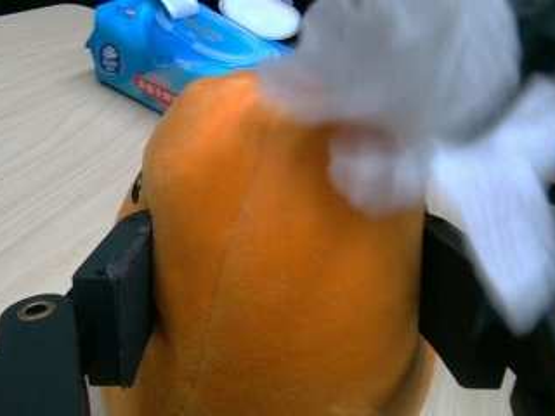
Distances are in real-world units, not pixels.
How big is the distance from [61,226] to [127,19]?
20.0 centimetres

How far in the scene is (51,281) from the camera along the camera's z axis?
0.19m

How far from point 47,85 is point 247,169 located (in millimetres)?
349

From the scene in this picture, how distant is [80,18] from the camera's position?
482 mm

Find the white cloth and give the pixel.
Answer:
(432, 113)

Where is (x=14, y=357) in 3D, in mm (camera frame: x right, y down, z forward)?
(-38, 22, 51)

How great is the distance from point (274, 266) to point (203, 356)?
2.3 cm

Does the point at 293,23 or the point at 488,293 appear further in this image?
the point at 293,23

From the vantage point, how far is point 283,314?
7.3 centimetres

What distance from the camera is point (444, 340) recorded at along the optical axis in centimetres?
8.2

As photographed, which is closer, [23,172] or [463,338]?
[463,338]

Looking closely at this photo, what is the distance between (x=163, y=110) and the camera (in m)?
0.32

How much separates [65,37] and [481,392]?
1.689ft

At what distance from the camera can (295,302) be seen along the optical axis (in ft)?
0.24

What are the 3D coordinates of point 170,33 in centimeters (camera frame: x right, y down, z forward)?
(-8.8, -14.3, 30.2)

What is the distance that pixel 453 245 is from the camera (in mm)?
80

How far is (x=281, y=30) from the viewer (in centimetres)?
36.4

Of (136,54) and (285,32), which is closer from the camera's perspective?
(136,54)
